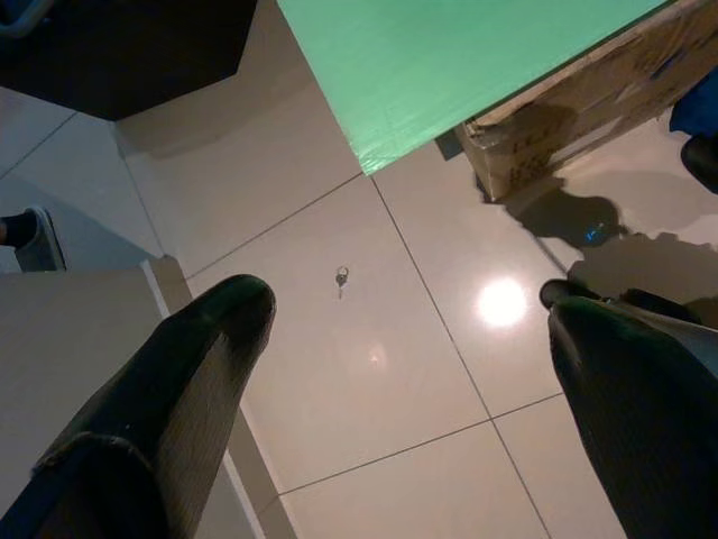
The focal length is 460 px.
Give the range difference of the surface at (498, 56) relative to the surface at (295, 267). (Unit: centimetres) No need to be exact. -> -61 cm
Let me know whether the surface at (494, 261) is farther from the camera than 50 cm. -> yes
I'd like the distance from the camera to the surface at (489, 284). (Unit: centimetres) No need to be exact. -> 81 cm
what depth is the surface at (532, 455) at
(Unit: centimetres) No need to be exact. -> 82 cm
